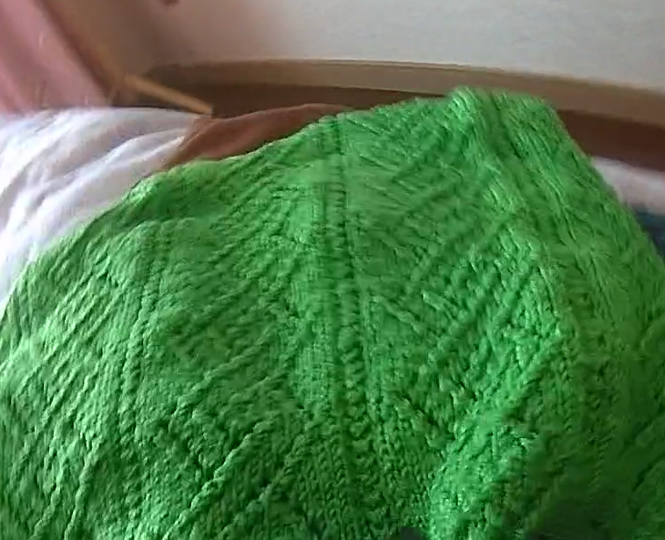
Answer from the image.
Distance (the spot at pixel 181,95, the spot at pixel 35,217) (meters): 1.43
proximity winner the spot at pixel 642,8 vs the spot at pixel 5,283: spot at pixel 5,283
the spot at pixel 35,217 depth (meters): 0.57
